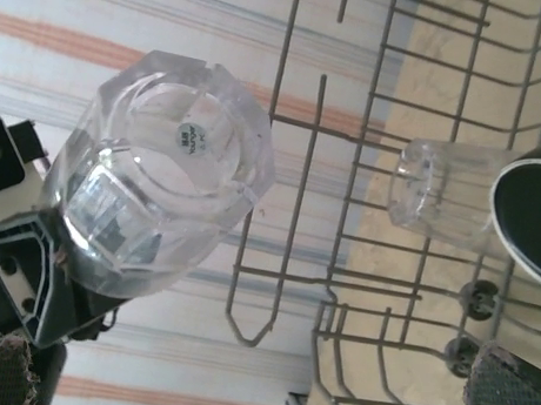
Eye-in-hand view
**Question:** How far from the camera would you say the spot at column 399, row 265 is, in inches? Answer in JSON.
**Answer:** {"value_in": 22.7}

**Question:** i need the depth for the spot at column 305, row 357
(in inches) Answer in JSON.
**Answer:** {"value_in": 32.0}

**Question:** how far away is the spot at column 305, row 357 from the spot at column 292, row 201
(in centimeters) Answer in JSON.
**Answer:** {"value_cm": 28.0}

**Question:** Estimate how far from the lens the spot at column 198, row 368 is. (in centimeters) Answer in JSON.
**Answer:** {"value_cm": 77.4}

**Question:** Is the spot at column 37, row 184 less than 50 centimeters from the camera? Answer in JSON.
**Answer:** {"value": true}

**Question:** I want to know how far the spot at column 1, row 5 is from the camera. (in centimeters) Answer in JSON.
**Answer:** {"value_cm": 62.3}

